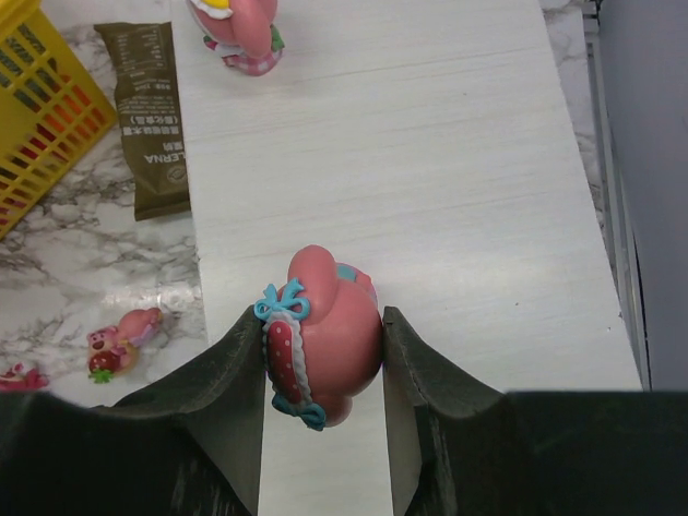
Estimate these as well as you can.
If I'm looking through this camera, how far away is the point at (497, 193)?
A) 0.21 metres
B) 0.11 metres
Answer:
A) 0.21 metres
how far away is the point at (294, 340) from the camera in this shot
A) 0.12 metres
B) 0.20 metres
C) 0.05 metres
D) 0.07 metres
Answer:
A) 0.12 metres
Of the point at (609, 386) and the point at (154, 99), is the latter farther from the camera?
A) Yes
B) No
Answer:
A) Yes
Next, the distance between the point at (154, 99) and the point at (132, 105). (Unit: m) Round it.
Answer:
0.03 metres
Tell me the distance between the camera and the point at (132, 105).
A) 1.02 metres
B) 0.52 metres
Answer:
B) 0.52 metres
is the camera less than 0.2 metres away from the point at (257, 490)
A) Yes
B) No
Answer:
A) Yes
